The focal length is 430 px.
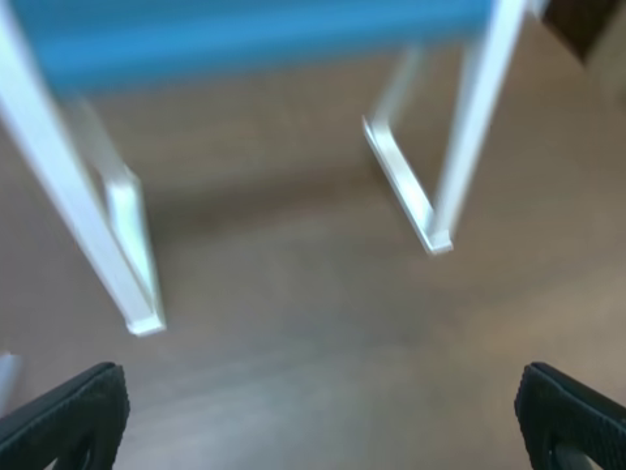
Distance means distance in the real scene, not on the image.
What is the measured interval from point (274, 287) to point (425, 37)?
0.807 feet

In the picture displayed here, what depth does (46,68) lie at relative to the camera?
8.18 inches

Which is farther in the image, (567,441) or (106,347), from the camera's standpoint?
(106,347)

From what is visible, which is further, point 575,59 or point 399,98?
point 575,59

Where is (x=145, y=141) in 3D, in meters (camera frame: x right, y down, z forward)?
(-0.186, -0.104, 0.478)

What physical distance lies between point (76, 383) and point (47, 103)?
0.601 feet

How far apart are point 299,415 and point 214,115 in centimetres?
34.4

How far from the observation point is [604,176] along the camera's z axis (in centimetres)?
50.3

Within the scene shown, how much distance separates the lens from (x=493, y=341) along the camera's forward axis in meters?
0.391

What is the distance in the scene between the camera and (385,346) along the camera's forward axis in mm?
382

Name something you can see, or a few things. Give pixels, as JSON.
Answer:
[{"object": "stand", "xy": [121, 235]}]

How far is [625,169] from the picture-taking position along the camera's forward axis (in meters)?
0.511

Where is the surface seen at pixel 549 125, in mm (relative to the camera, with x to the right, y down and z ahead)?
(304, -140, 540)

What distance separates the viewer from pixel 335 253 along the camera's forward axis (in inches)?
16.75

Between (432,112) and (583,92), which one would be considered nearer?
(432,112)

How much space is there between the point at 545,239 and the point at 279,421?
33.1cm

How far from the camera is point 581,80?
590 mm

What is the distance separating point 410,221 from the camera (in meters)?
0.449
